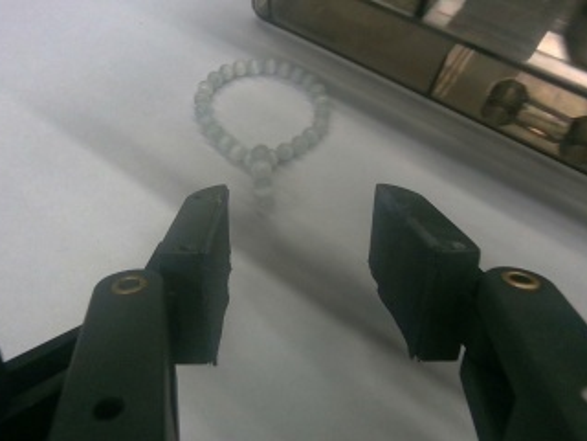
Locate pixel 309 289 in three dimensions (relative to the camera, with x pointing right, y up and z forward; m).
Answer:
(0.004, -0.020, 0.116)

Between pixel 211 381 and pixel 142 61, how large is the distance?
0.122 metres

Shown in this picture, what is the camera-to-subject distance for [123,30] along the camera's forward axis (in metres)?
0.162

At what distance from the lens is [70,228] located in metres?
0.120

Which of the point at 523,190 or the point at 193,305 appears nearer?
the point at 193,305

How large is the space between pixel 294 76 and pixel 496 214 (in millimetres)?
86

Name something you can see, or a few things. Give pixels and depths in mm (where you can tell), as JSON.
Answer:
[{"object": "box", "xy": [472, 63], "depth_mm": 129}, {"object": "pale beaded bracelet", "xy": [263, 118]}]

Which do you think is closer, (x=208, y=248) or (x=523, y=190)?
(x=208, y=248)

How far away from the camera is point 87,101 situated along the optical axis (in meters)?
0.143

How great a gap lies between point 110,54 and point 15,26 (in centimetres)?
4.6

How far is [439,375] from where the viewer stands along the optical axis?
108mm

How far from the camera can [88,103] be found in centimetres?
14.3

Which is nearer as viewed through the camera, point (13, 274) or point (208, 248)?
point (208, 248)

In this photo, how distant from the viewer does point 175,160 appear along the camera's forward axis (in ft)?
0.439

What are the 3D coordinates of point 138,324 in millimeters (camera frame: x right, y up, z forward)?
(-24, -16, 60)

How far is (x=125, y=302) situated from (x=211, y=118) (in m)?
0.093

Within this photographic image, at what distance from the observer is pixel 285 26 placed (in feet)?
0.530

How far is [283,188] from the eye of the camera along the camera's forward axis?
0.431 feet
